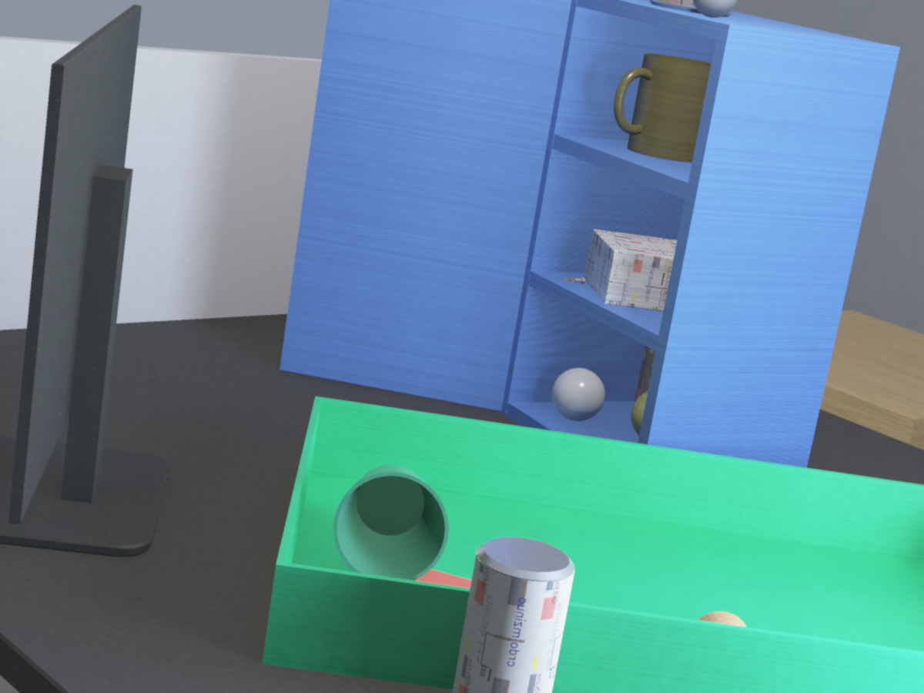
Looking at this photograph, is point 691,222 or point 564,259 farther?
point 564,259

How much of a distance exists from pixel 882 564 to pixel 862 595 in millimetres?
94

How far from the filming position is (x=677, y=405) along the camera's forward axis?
161.0 cm

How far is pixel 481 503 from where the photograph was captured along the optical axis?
1.540 m

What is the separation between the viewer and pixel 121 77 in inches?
56.57

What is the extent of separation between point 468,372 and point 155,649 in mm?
724

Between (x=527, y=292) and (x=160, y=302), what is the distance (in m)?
0.461

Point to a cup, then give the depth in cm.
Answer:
(391, 524), 138.9 cm

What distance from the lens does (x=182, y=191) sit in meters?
1.946

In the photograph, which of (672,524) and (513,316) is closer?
(672,524)

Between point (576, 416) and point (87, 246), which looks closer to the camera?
point (87, 246)

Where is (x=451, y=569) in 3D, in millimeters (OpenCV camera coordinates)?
(-9, 183, 1378)

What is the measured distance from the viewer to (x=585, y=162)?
1.779 m

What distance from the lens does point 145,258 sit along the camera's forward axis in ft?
6.363

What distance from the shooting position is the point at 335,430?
1537 millimetres

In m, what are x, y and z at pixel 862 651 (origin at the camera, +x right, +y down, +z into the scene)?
(0.280, 0.213, 1.173)

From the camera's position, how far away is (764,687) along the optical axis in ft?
3.867

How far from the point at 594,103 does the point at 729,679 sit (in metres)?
0.765
